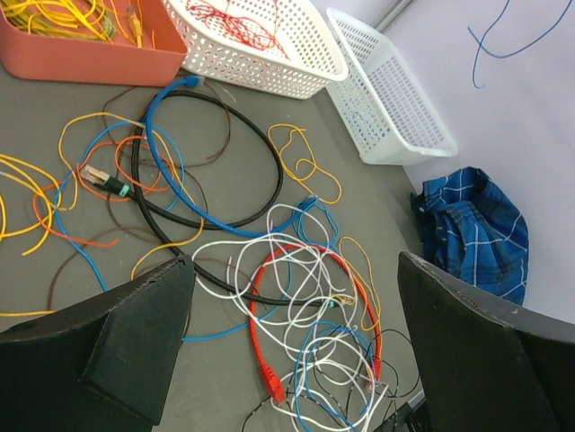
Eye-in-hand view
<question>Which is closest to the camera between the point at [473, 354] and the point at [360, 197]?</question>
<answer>The point at [473, 354].</answer>
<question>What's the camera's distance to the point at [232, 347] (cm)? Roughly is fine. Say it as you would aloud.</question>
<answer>Thirty-five centimetres.</answer>
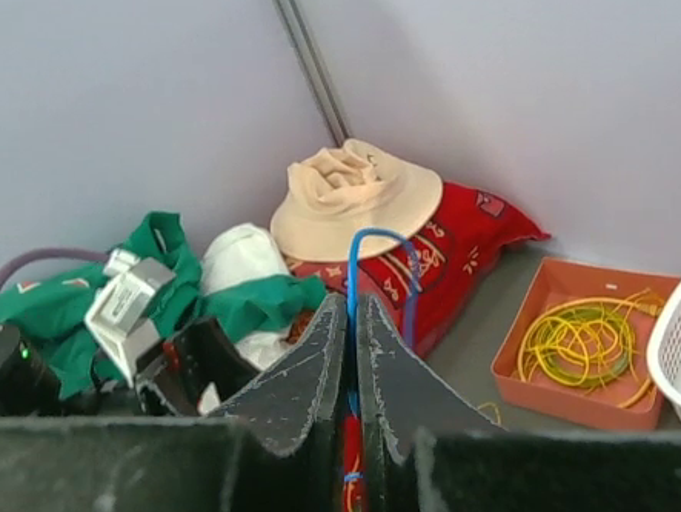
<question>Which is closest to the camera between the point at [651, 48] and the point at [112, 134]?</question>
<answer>The point at [651, 48].</answer>
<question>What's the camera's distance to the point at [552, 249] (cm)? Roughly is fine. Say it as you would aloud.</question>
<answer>Ninety-two centimetres.</answer>
